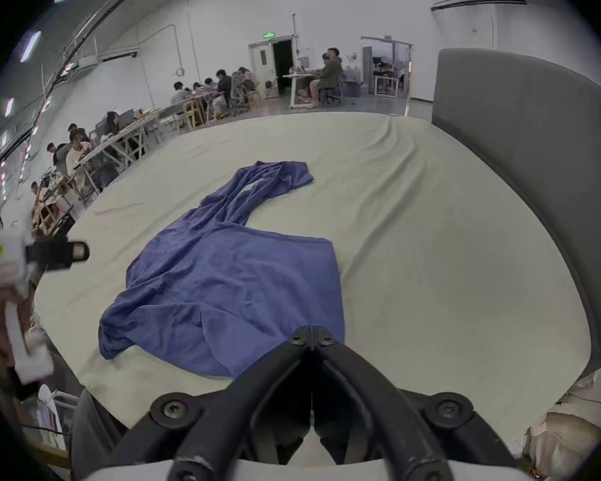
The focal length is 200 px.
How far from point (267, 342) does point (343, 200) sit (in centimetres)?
30.5

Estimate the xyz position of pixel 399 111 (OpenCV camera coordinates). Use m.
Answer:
(2.123, -2.824, 3.376)

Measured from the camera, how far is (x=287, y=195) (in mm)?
434

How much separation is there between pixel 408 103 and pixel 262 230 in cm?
643.8

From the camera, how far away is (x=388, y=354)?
7.75 inches

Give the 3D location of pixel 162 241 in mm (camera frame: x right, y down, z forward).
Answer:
(-305, 3, 370)

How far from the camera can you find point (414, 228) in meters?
0.33

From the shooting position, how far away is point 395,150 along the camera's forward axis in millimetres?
575

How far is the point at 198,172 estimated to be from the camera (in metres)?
0.60

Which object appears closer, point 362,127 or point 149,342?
point 149,342

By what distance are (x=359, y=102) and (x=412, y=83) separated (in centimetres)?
282.1

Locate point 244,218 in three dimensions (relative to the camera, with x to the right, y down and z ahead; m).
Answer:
(-0.114, -0.044, 0.390)

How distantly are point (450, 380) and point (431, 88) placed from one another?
26.150 ft

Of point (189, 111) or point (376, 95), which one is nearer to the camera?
point (189, 111)

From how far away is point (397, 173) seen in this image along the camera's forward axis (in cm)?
46.3

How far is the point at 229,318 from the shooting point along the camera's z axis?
246 mm

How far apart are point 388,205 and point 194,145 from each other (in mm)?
988

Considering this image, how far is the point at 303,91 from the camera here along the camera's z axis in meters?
3.59

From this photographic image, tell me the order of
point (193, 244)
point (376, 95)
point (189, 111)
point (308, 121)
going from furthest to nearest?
point (376, 95) > point (189, 111) > point (308, 121) > point (193, 244)

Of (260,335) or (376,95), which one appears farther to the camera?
(376,95)

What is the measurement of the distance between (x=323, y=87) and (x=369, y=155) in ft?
12.20

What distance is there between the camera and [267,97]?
5301 mm

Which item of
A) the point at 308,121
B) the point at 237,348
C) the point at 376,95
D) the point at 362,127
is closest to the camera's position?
the point at 237,348
